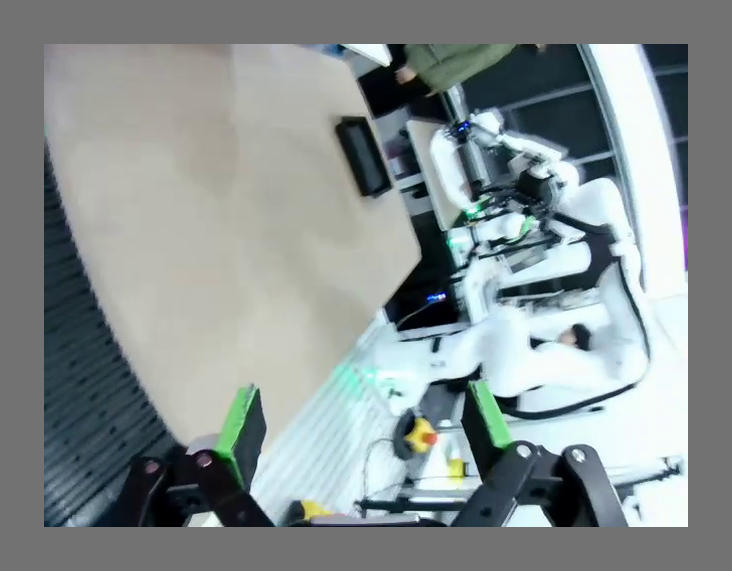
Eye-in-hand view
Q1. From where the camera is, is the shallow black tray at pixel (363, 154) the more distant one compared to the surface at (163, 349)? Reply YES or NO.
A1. YES

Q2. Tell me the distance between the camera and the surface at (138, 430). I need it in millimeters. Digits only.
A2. 247

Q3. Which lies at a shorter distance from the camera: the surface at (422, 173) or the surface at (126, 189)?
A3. surface at (126, 189)

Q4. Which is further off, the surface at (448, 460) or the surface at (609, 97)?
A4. surface at (609, 97)

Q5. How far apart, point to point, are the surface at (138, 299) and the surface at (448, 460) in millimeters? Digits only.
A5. 1151

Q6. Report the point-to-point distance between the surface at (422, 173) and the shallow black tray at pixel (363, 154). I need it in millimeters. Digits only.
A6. 1040

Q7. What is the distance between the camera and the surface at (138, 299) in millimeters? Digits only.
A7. 300

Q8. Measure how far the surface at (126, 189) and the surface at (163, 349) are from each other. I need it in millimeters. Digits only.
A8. 165

